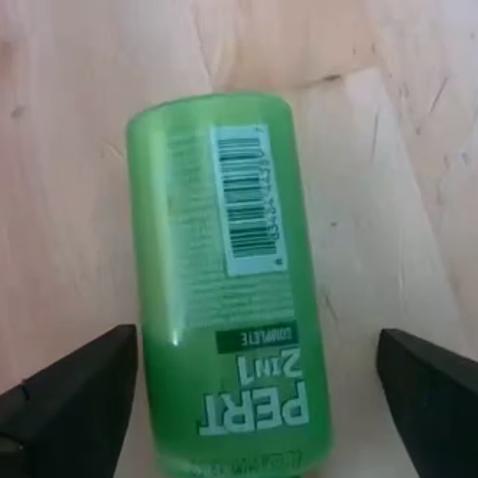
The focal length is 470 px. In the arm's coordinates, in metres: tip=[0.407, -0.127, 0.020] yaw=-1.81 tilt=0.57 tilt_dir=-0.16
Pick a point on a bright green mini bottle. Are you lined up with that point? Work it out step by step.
Bright green mini bottle: pixel (224, 275)
Spot straight below the gripper: (259, 345)
Offset right in the picture ≈ -0.007 m
Offset up in the picture ≈ 0.013 m
Picture right, in the arm's axes = (cos(yaw), sin(yaw)) = (cos(-1.81), sin(-1.81)) = (-0.237, -0.972)
Picture up, in the arm's axes = (-sin(yaw), cos(yaw)) = (0.972, -0.237)
Move = offset right * picture right + offset up * picture up = -0.007 * (-0.237, -0.972) + 0.013 * (0.972, -0.237) = (0.014, 0.004) m
Target = tip + move = (0.407, -0.127) + (0.014, 0.004) = (0.421, -0.123) m
Distance to move = sqrt(0.014^2 + 0.004^2) = 0.015 m
Lined up (within 0.02 m)? 0.015 < 0.02, so yes
